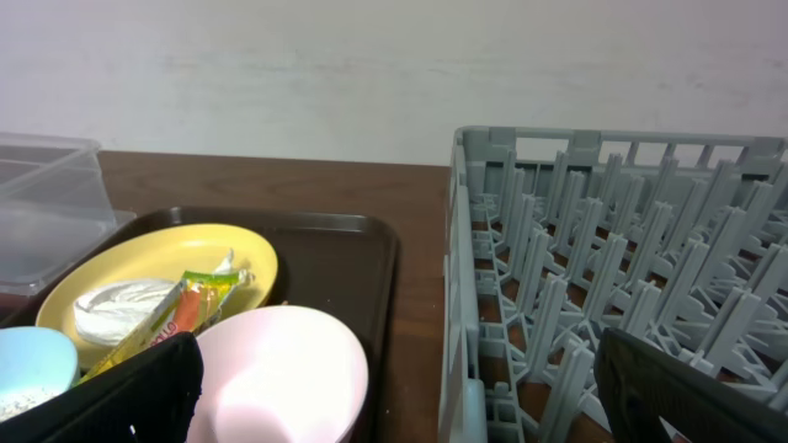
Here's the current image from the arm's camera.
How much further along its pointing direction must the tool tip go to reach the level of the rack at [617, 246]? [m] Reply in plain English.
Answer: Counting only the direction the gripper points, the rack at [617, 246] is ahead of the jaw tips by 0.173 m.
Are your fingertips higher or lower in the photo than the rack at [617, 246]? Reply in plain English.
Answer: The fingertips are lower in the photo.
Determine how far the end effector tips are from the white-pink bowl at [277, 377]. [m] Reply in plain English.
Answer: The white-pink bowl at [277, 377] lies roughly 0.199 m from the fingertips.
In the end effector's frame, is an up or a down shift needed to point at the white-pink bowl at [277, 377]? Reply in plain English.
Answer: In gripper coordinates, pointing straight at the white-pink bowl at [277, 377] requires the gripper to move down.
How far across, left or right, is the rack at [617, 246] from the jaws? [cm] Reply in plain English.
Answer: The lateral move that lines the hand up with the rack at [617, 246] is 15.7 cm to the right.
